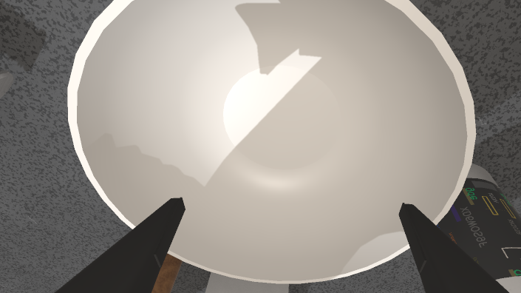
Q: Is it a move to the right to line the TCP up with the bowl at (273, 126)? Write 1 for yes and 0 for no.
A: 0
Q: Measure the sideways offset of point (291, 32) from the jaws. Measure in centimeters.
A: 0.1 centimetres to the left
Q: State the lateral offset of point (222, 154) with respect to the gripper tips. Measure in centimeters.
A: 4.3 centimetres to the left
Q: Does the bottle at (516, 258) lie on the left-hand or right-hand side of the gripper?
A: right
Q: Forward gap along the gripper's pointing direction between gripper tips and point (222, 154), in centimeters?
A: about 6.4 centimetres
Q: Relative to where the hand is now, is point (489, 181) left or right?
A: right
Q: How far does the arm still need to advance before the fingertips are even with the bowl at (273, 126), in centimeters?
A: about 6.5 centimetres
